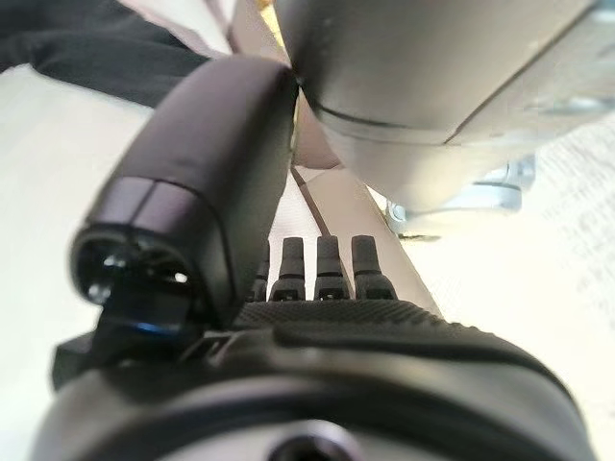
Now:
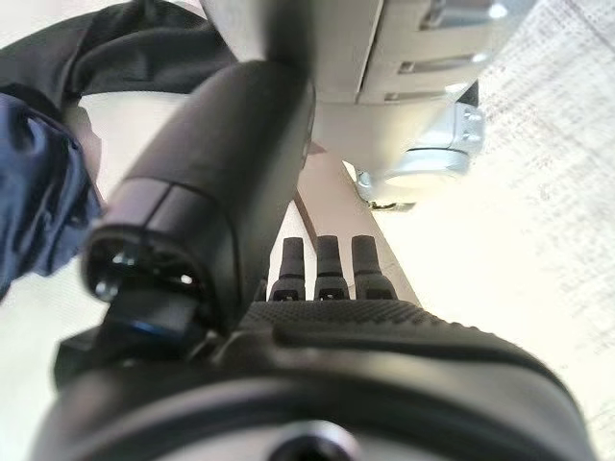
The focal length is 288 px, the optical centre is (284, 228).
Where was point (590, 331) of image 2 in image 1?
out of view
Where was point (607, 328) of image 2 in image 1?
out of view
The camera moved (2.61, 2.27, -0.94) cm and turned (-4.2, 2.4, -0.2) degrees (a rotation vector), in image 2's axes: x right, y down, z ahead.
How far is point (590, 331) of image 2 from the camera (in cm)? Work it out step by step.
Match in image 1: out of view, so can't triangulate
Estimated depth ~ 53.4 cm
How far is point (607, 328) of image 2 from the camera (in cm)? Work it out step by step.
Match in image 1: out of view, so can't triangulate
Estimated depth ~ 52.4 cm
